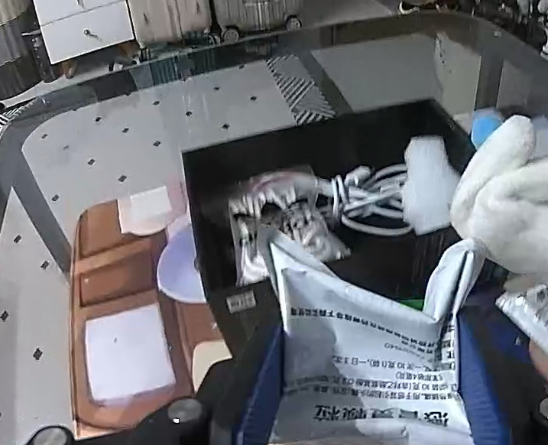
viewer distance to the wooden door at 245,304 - no wooden door in this image
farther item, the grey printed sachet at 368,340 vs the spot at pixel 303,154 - the spot at pixel 303,154
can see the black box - yes
